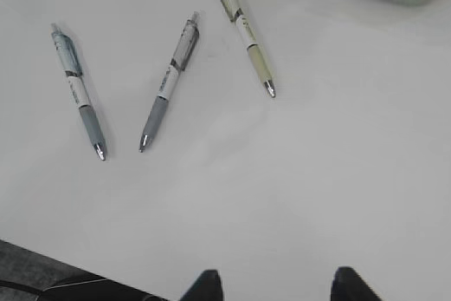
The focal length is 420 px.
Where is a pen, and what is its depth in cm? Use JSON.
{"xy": [64, 43], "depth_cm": 41.6}
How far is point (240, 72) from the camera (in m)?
0.421
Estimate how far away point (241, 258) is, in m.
0.392
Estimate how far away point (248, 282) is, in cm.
38.9
